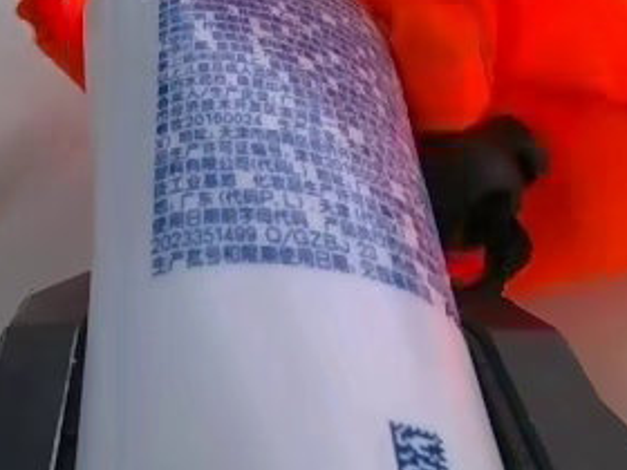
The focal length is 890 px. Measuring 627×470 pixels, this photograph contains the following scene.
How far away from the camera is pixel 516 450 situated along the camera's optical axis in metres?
0.066

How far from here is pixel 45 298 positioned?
73 millimetres

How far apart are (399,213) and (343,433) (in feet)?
0.069

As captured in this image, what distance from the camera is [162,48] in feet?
0.248

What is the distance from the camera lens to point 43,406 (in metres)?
0.062

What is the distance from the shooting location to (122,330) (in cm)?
6.1

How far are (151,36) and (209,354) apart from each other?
3.3 cm

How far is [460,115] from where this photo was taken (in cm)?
9.9

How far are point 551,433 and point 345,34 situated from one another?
0.040m

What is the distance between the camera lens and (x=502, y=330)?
0.244 feet

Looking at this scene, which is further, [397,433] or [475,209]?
[475,209]

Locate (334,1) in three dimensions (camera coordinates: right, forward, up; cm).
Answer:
(0.2, 8.8, 2.3)

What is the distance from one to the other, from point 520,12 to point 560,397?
4.9 cm

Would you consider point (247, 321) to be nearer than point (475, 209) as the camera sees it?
Yes

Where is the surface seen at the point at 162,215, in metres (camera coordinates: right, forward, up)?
(-0.011, 0.064, 0.001)

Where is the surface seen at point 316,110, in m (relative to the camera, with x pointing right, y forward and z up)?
(0.000, 0.073, 0.010)

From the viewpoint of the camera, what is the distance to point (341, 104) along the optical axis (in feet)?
0.250

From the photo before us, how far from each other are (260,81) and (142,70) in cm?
1.1

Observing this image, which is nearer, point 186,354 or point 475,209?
point 186,354

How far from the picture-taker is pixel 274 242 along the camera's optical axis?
6.3 centimetres
